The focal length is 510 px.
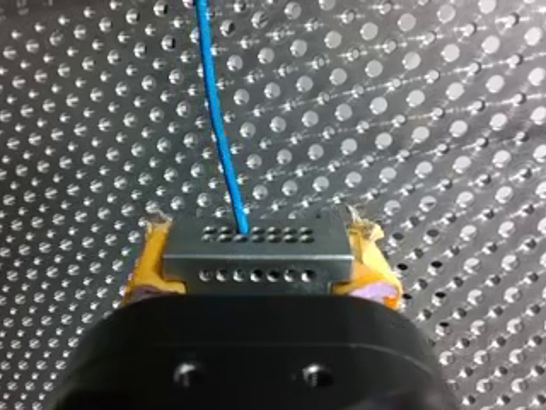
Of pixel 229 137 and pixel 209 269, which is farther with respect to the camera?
pixel 229 137

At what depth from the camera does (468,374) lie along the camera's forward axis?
0.32 meters

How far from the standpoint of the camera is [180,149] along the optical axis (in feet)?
1.10

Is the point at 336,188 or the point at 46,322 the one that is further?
the point at 46,322

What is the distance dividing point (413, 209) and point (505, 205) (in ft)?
0.16

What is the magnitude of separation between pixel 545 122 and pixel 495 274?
8.8cm

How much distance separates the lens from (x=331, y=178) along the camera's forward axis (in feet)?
1.02

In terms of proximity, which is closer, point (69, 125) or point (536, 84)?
point (536, 84)

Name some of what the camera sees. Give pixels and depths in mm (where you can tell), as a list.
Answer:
- grey connector (255, 251)
- blue cable (215, 111)
- perforated table (449, 128): 286 mm

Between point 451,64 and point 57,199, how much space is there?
0.913 feet

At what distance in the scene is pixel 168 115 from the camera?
1.086ft

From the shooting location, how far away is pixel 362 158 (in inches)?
11.93

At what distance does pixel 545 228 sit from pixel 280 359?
25.6cm

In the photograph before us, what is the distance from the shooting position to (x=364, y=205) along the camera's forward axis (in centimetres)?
31.0

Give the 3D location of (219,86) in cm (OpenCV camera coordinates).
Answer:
(-3.3, -7.2, 31.5)

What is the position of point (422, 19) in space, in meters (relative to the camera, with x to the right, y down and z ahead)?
(0.079, -0.099, 0.280)

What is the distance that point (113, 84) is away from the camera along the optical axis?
338mm

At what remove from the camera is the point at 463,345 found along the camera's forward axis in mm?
316
